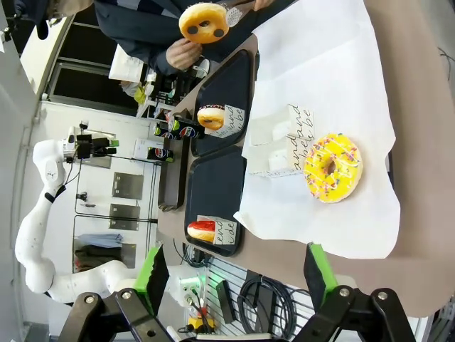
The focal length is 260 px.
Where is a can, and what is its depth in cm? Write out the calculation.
Position in the image: (161, 154)
Edges: (148, 153), (173, 156)
Apparent size = √((173 - 148)² + (156 - 153)²) = 25 px
Actual size ≈ 9.1 cm
Distance from the camera = focal length × actual size / apparent size = 260 × 9.1 / 25 = 94.6 cm
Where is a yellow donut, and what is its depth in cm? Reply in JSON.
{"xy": [334, 165], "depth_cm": 32.7}
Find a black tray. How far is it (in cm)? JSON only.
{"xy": [217, 174], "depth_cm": 65.6}
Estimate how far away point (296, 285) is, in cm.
40.4
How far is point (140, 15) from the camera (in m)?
0.59
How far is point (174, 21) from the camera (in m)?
0.61
